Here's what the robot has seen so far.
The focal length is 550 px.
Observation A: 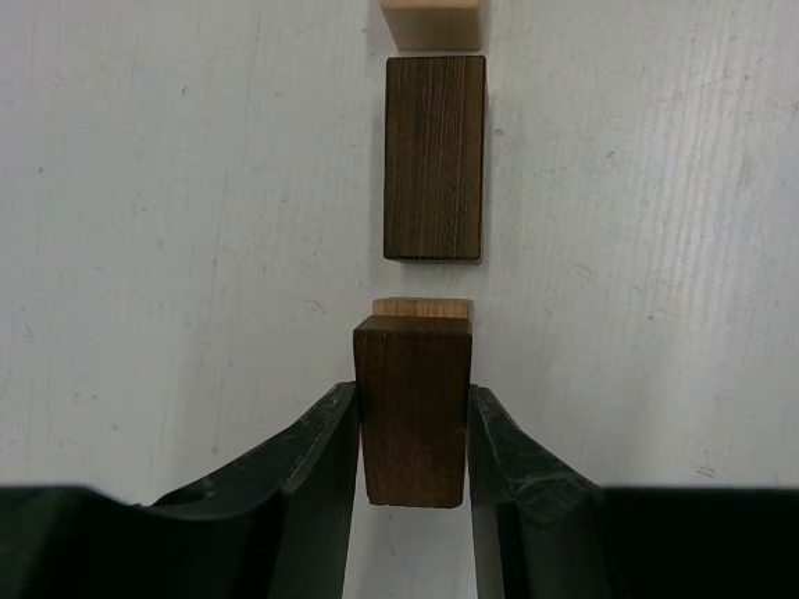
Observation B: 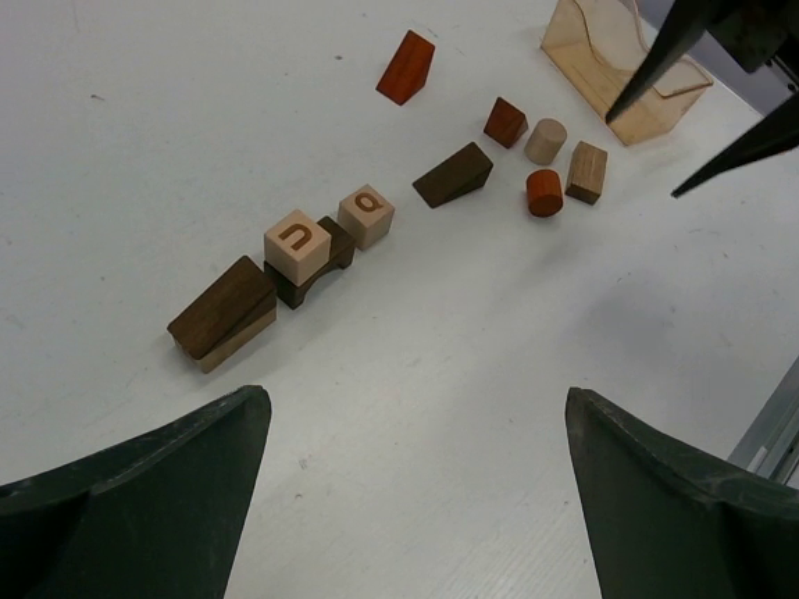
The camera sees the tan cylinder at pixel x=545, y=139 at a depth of 0.485 m.
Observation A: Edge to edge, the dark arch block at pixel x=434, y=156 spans 0.029 m.
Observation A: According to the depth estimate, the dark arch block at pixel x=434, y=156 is 0.162 m from the camera.
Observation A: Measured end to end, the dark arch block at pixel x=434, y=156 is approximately 0.060 m.
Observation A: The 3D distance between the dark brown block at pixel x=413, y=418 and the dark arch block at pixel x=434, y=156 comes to 0.077 m.
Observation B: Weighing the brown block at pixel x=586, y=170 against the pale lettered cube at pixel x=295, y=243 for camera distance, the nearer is the pale lettered cube.
